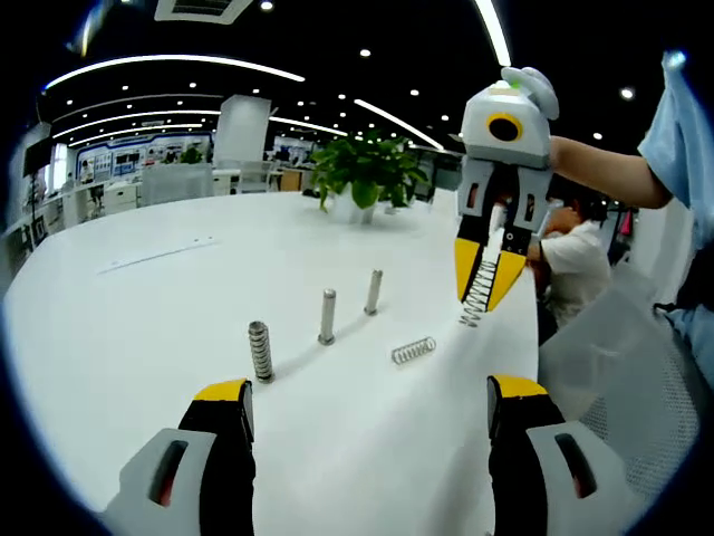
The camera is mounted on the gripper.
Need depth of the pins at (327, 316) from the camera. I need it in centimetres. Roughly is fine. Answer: The depth is 22 cm.
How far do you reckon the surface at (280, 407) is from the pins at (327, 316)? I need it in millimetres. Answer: About 97 mm, straight-line.
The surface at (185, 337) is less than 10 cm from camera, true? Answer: No
